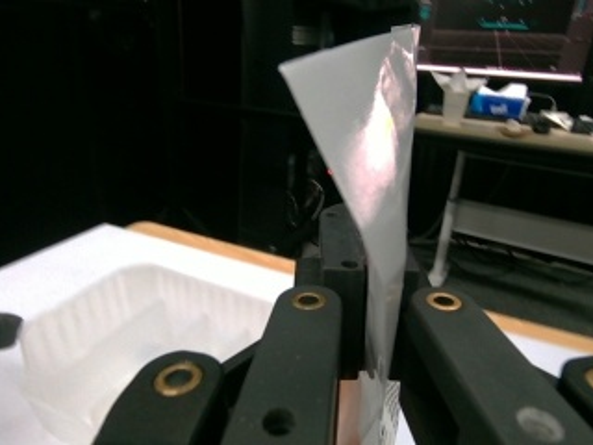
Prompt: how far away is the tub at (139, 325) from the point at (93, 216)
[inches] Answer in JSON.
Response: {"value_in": 45.8}

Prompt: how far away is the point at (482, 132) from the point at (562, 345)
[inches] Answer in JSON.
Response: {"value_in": 31.0}

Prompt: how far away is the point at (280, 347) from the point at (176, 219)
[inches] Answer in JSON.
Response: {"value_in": 67.0}

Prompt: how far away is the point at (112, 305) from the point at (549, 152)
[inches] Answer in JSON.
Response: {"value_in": 40.1}

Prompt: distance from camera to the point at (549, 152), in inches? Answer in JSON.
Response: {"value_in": 38.0}

